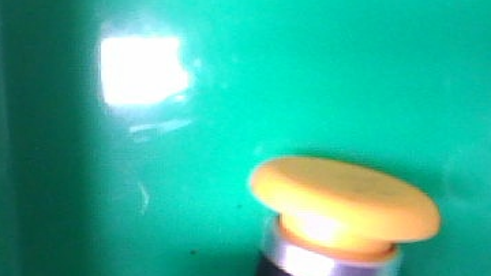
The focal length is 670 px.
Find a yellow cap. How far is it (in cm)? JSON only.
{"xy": [340, 208], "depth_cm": 11.9}
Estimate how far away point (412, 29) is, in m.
0.138
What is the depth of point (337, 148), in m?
0.141
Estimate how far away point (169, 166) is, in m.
0.140
